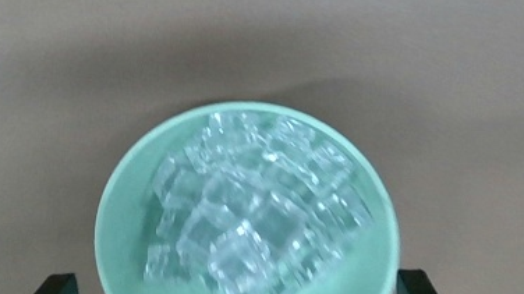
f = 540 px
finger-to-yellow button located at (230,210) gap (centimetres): no yellow button in this image
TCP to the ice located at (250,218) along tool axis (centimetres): 10
